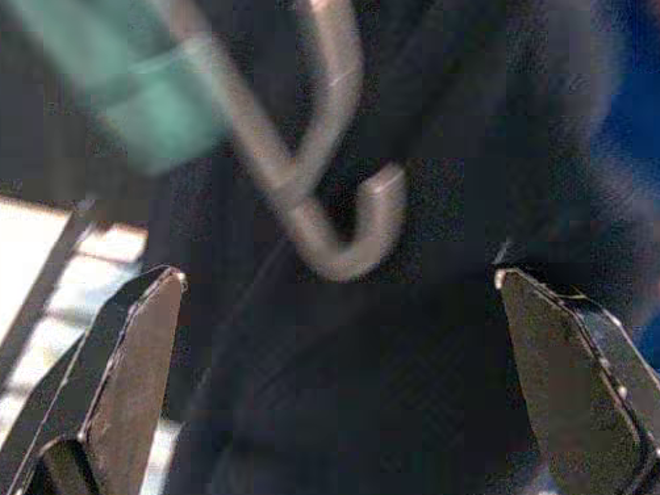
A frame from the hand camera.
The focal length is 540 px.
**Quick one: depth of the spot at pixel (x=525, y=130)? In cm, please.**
9.6 cm

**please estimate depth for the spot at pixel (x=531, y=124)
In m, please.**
0.095 m

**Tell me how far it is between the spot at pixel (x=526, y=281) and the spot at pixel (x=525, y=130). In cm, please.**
2.7 cm

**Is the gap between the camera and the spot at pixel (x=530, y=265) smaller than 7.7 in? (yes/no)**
Yes

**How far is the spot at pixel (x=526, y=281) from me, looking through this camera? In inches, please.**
3.9 in

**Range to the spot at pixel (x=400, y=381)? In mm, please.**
125 mm

